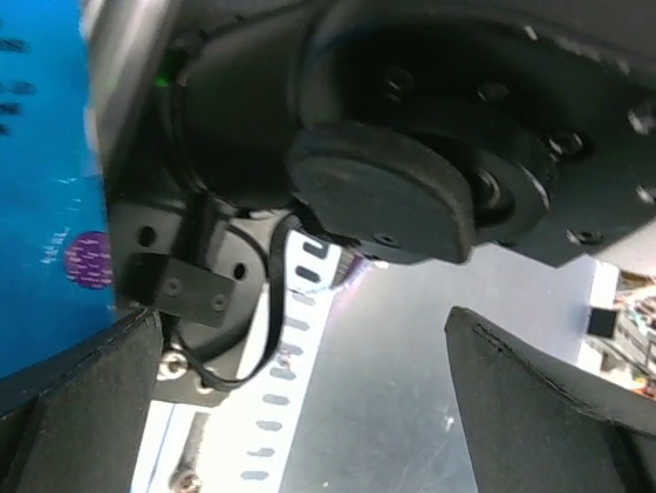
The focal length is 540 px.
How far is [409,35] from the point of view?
7.7cm

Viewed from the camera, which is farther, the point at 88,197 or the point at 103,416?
the point at 88,197

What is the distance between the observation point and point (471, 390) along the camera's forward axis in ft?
0.42

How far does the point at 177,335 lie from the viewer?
17.8 centimetres

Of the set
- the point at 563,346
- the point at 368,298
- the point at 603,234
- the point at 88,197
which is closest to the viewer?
the point at 603,234

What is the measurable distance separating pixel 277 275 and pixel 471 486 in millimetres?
273

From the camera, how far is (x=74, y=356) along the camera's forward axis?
10.4 centimetres

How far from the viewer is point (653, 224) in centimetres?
9.4

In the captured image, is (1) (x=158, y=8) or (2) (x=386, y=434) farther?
(2) (x=386, y=434)

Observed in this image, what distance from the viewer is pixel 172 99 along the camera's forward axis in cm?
16.4

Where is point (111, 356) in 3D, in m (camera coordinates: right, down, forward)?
(-0.045, 0.023, 0.109)

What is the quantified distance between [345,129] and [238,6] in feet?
0.39

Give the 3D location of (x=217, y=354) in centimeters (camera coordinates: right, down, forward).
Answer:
(-4.1, 4.0, 19.4)

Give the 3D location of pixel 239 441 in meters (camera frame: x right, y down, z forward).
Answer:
(-0.036, 0.080, 0.216)

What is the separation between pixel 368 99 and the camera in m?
0.09

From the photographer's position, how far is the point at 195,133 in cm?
16.1

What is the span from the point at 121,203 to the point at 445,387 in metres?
0.25

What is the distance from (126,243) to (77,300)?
3.2 centimetres

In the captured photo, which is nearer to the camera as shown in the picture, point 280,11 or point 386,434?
point 280,11

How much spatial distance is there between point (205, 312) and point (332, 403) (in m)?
0.11

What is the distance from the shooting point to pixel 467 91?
0.08 meters

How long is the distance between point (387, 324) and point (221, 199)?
14.2cm

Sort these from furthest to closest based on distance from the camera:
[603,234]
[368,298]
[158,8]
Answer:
[368,298]
[158,8]
[603,234]
